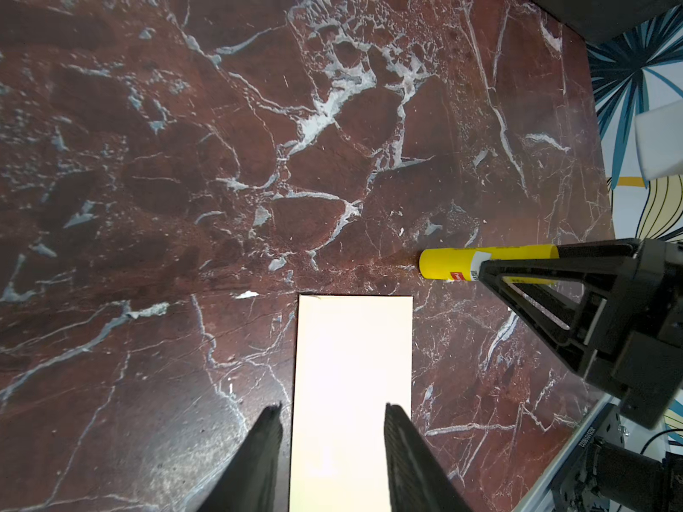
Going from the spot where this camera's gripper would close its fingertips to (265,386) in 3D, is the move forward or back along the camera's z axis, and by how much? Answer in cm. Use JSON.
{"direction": "forward", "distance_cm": 9.0}

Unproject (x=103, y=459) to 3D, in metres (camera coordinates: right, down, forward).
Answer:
(-0.121, 0.097, 0.141)

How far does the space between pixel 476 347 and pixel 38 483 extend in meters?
0.33

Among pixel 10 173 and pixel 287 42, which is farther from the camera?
pixel 287 42

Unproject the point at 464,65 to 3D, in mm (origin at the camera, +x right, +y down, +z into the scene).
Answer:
(134, -196, 318)

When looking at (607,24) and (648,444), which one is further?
(648,444)

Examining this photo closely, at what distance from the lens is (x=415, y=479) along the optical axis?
2.54 inches

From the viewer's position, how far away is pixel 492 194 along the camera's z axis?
334 mm

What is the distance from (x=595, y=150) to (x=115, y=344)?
2.240 feet

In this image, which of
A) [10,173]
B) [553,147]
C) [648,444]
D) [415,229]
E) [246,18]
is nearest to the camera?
[10,173]

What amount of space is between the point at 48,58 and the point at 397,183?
9.13 inches

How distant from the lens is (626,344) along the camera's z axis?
0.469 feet

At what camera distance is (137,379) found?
15.0cm

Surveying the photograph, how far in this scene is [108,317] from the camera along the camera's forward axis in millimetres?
145

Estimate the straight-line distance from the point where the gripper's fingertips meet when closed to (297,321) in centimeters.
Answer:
10.8

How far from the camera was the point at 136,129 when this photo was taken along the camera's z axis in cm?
15.5

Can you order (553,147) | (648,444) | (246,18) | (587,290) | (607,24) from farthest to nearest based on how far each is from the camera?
(648,444), (607,24), (553,147), (246,18), (587,290)

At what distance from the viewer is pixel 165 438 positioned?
0.15m

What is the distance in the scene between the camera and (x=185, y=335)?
0.16 meters

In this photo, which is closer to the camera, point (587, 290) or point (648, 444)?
point (587, 290)

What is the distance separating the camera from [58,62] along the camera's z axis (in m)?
0.14

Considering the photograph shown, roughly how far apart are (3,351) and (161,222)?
0.279ft

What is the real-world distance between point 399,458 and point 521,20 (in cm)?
51.4

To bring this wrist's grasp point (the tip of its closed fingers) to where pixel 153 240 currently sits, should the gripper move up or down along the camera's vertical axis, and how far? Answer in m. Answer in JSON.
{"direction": "up", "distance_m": 0.058}

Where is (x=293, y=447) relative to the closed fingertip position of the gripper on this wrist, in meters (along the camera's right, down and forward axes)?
(-0.029, 0.071, 0.097)

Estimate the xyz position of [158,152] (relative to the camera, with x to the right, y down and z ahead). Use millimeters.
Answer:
(-105, -56, 160)

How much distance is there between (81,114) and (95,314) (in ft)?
0.32
